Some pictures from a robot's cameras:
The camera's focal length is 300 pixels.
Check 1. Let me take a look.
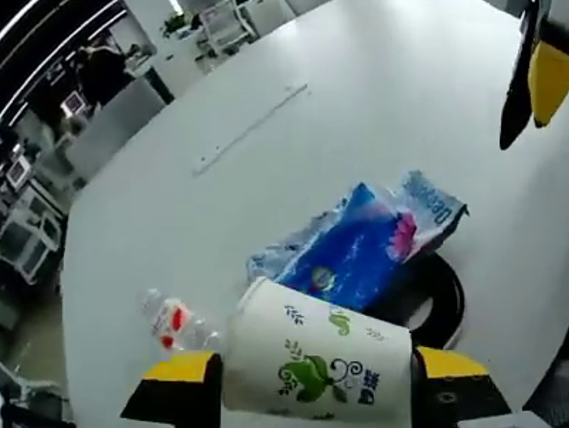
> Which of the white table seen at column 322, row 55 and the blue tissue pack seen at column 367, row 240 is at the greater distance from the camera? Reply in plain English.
The white table is the farther one.
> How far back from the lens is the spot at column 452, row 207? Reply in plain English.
The spot at column 452, row 207 sits about 210 mm away.
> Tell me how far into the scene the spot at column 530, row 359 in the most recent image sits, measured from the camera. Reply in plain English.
153 mm, roughly.
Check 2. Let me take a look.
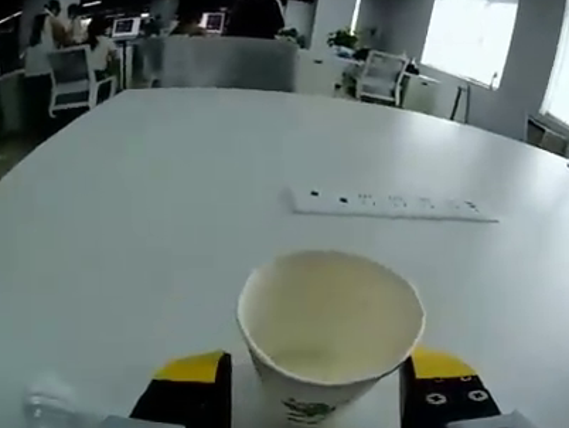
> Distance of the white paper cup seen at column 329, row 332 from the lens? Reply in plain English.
Its depth is about 127 mm.
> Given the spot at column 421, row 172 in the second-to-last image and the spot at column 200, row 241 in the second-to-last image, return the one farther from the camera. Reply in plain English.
The spot at column 200, row 241 in the second-to-last image sits farther back.
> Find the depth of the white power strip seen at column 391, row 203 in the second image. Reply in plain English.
About 336 mm.
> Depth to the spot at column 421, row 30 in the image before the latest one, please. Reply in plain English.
About 561 mm from the camera.
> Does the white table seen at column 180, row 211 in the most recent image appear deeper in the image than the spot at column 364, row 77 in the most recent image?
No.
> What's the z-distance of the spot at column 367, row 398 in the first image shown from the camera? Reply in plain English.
Maybe 100 mm.
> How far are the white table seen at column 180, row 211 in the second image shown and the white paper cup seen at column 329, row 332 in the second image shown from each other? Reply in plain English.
~206 mm
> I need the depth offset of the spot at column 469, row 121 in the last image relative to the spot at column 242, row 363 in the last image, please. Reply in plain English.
Just about 928 mm.
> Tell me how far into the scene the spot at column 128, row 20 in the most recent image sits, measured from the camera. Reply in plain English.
2437 mm.
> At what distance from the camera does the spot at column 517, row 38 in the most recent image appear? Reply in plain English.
It's about 1909 mm away.
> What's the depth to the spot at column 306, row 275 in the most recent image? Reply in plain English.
Close to 124 mm.
